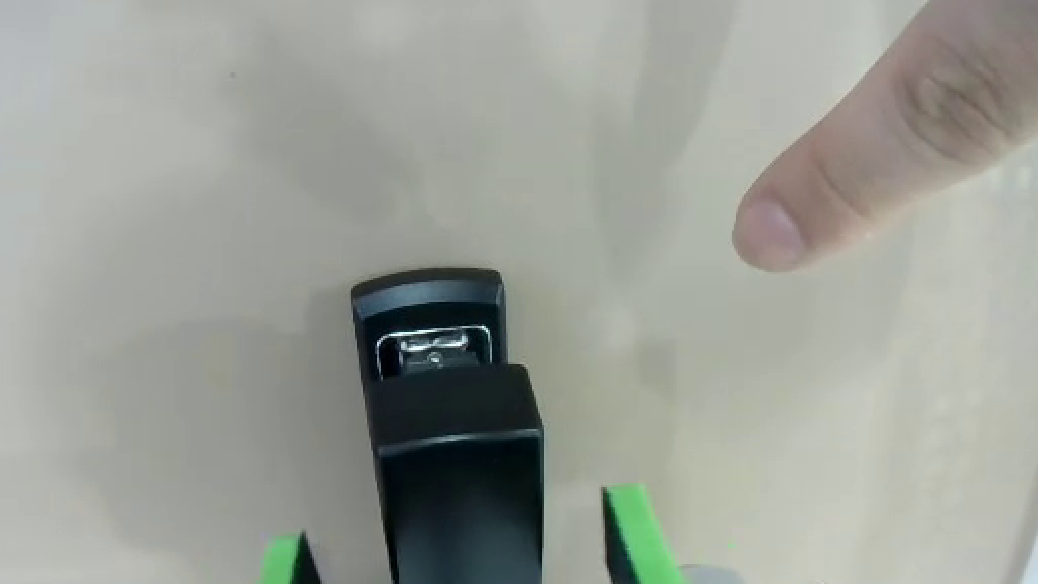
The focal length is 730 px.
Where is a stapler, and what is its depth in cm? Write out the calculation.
Location: (448, 526)
Edges: (381, 516), (542, 492)
Span in the image = √((542 − 381)² + (516 − 492)²) = 163 px
Real span ≈ 2.8 cm
Distance = focal length × real span ÷ span in the image = 730 × 2.8 ÷ 163 = 12.5 cm
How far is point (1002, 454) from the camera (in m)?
0.213
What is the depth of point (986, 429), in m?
0.207
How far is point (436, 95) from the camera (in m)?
0.135
